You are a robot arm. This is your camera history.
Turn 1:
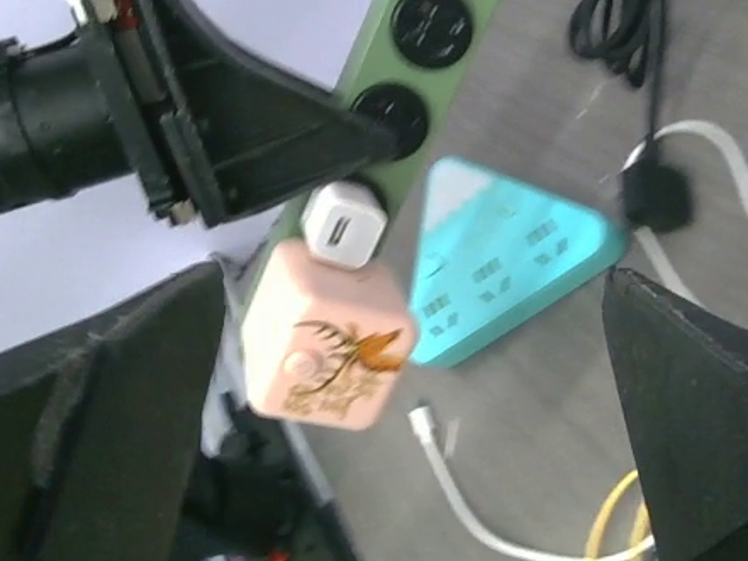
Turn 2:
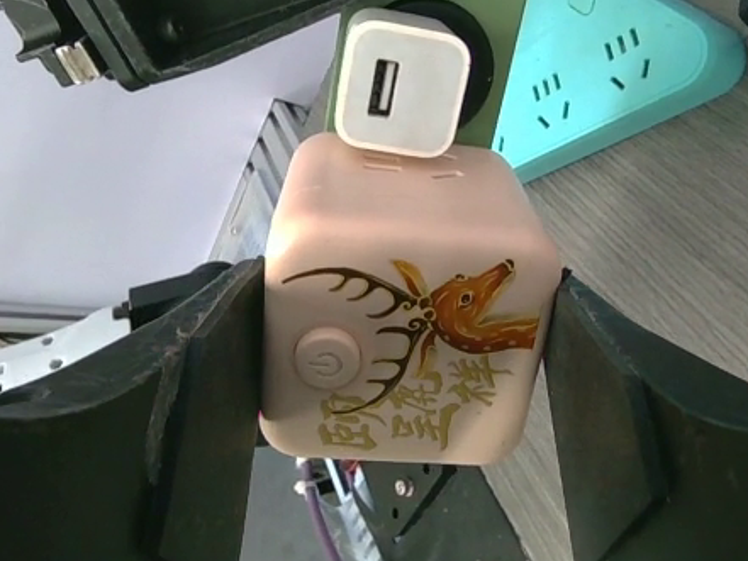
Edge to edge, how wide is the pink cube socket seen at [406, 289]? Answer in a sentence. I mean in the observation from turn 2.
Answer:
From the image, the width of the pink cube socket seen at [406, 289] is estimated at 5.1cm.
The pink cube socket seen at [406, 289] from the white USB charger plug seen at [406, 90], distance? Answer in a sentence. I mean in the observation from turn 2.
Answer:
As the crow flies, the pink cube socket seen at [406, 289] to the white USB charger plug seen at [406, 90] is 4.3cm.
